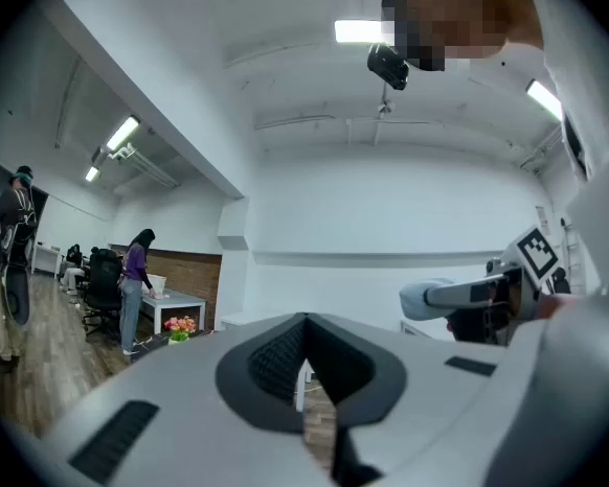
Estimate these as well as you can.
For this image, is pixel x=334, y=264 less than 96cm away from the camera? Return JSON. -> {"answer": false}
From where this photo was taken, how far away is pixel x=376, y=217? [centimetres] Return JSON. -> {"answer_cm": 168}
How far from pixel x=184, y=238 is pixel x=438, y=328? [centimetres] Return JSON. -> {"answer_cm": 343}
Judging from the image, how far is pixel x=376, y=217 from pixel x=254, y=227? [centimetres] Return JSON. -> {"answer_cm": 147}
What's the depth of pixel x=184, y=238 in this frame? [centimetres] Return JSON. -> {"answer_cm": 225}
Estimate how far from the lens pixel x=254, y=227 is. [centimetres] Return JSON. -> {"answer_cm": 194}
